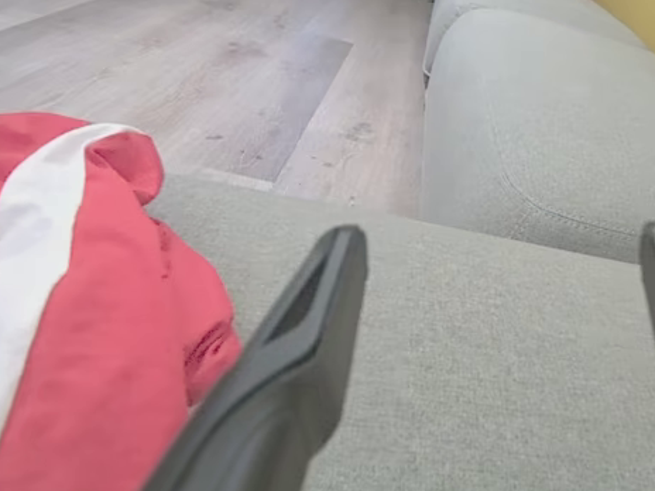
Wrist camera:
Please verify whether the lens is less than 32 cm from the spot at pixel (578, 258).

no

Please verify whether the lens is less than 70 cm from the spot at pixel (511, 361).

yes

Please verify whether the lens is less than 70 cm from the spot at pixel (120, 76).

no

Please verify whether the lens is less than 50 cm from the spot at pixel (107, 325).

yes

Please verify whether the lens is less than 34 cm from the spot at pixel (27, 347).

yes

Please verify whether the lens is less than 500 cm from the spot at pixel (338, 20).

yes

